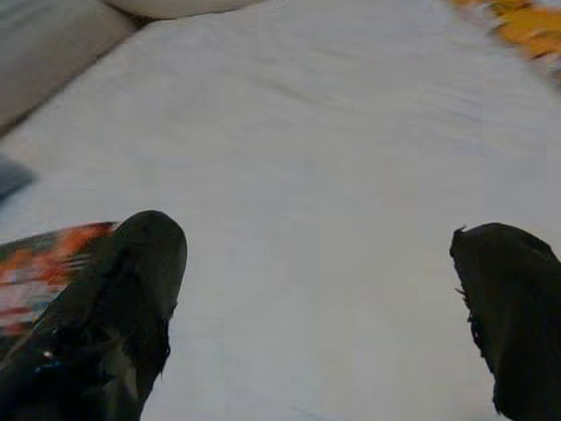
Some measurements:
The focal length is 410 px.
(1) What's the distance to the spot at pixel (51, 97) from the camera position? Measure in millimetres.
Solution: 742 millimetres
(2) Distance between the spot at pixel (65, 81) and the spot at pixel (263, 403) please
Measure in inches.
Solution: 29.9 inches
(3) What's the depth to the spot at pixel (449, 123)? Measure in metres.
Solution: 0.399 metres
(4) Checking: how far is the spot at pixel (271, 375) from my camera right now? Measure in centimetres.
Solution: 24.4 centimetres
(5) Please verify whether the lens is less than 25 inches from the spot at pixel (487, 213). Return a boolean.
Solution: true
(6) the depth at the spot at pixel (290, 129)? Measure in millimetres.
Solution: 466 millimetres
